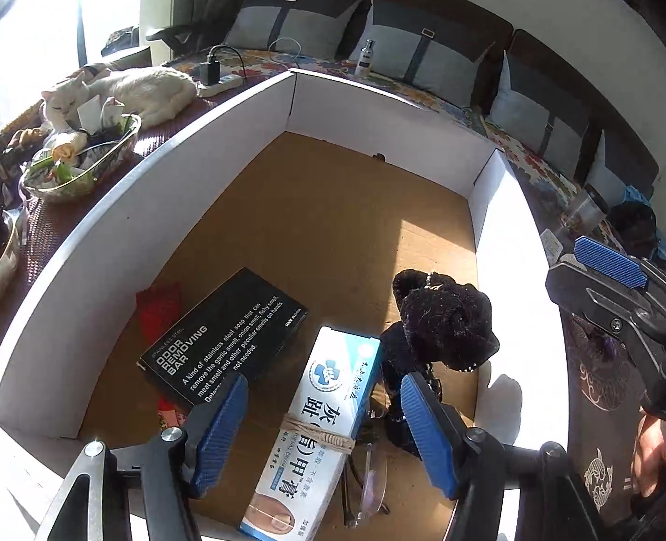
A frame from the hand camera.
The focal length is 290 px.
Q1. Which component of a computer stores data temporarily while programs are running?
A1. Random-access memory (RAM).

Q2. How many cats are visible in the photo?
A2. There is one cat visible.

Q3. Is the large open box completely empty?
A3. No, it contains several items.

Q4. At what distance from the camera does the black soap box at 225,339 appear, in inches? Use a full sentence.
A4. The camera sees the black soap box at 225,339 at a depth of 5.9in.

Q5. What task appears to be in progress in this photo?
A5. A gripper appears to be reaching into an open box to pick up one of the items inside.

